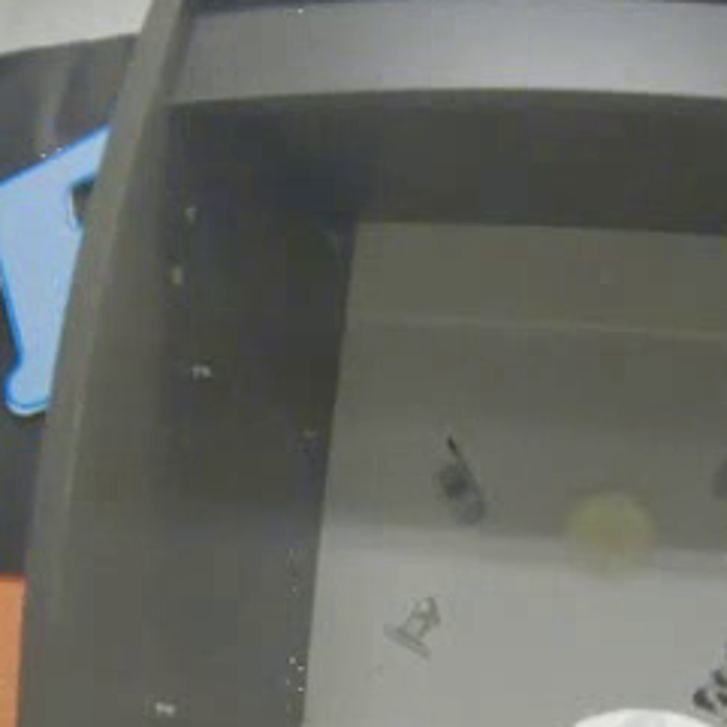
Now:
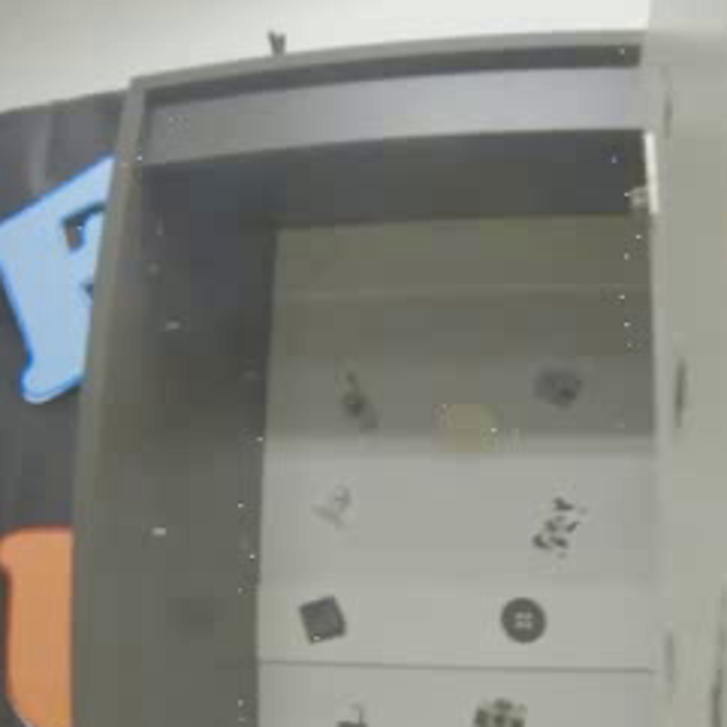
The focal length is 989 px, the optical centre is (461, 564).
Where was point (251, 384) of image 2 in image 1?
[307, 444]
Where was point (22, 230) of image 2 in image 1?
[22, 195]
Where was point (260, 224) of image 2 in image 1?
[332, 212]
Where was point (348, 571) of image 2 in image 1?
[430, 718]
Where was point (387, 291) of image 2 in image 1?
[513, 316]
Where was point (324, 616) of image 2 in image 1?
out of view
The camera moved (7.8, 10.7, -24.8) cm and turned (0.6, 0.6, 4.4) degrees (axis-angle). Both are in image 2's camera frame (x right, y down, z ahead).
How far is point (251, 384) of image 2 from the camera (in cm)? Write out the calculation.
In image 1: (307, 444)
Lens distortion: too large to triangulate
Depth by eye ~ 81.2 cm
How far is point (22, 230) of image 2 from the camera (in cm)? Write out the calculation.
In image 1: (22, 195)
Lens distortion: too large to triangulate
Depth by eye ~ 117.8 cm
